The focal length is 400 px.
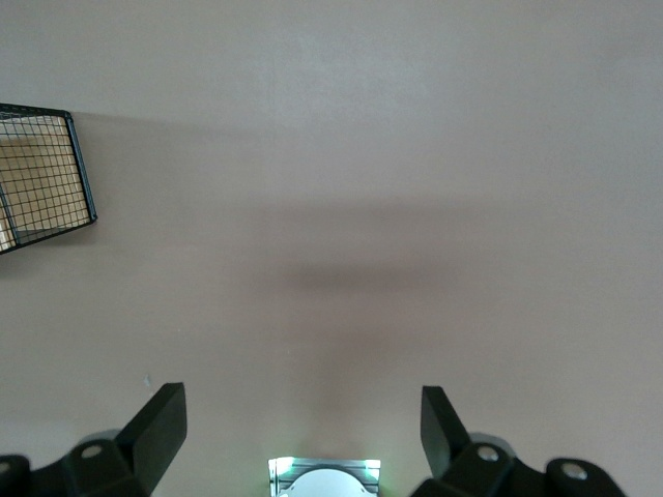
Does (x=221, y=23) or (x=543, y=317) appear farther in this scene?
(x=543, y=317)

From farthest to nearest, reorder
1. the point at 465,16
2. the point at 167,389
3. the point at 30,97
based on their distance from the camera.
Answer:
the point at 30,97, the point at 465,16, the point at 167,389

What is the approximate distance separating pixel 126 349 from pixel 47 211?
10.30 inches

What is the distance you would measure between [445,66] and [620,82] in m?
0.228

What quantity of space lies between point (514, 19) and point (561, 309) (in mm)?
415

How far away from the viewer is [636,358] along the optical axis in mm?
630

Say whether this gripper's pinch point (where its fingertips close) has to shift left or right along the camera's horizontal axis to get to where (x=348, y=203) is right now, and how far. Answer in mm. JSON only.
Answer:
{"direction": "right", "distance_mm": 31}

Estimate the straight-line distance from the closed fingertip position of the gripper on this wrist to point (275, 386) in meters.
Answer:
0.536

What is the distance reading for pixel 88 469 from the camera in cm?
10.0

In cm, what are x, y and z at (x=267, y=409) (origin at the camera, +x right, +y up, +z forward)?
(-11.3, -27.1, 68.0)

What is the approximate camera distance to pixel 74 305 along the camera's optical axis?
63.4cm

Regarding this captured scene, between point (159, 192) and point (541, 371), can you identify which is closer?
point (159, 192)

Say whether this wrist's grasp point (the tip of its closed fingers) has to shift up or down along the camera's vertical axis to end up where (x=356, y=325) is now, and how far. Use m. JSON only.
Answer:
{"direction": "down", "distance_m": 0.058}

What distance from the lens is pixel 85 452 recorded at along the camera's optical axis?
107 millimetres

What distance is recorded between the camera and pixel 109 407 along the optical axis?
68.9cm

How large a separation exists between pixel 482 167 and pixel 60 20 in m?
0.590

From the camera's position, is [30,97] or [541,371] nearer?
[30,97]

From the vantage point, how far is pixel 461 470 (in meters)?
0.099

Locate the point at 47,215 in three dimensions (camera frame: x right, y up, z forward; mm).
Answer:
(-364, 44, 504)

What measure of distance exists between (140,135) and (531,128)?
0.536 meters

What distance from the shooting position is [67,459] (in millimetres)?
105

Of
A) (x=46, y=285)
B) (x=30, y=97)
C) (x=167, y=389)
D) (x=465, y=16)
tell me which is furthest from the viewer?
(x=46, y=285)

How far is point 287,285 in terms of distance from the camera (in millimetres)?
612

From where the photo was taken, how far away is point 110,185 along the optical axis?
577mm

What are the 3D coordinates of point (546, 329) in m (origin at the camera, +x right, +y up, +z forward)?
(0.330, -0.124, 0.620)

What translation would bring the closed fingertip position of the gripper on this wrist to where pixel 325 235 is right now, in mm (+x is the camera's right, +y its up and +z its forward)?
(-1, 81, 423)

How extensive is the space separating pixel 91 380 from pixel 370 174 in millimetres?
577
